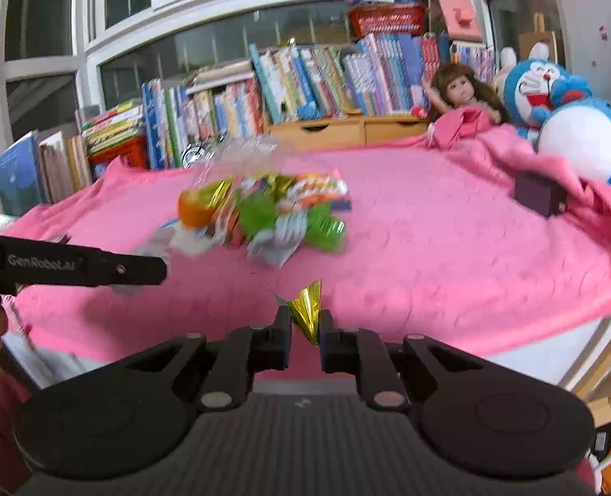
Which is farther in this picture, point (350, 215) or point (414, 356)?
point (350, 215)

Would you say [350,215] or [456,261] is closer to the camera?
[456,261]

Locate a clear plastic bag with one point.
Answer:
(244, 153)

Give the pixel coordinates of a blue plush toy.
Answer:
[566, 121]

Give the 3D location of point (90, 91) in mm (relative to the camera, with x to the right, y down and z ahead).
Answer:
(-849, -616, 823)

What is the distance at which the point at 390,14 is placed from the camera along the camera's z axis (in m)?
0.577

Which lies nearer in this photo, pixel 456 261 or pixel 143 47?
pixel 456 261

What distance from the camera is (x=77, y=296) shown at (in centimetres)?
25.6

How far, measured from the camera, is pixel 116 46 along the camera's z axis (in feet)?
2.448

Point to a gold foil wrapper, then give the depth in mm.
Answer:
[307, 308], 135 mm

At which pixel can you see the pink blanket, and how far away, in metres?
(447, 236), 0.274 metres

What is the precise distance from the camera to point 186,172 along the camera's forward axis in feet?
2.320

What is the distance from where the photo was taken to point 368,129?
697 mm

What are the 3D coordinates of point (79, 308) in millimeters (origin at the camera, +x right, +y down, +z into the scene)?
(-238, 65, 242)

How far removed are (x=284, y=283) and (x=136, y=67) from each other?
1169 mm

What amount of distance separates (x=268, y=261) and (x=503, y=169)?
37.4 centimetres

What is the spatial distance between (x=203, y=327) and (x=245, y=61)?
0.729 m

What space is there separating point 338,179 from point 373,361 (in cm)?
31.0

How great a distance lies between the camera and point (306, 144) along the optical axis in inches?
28.42

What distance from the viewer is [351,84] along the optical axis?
67.7cm

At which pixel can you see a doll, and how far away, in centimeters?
(461,91), 52.0 centimeters

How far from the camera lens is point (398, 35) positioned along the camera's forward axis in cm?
59.6
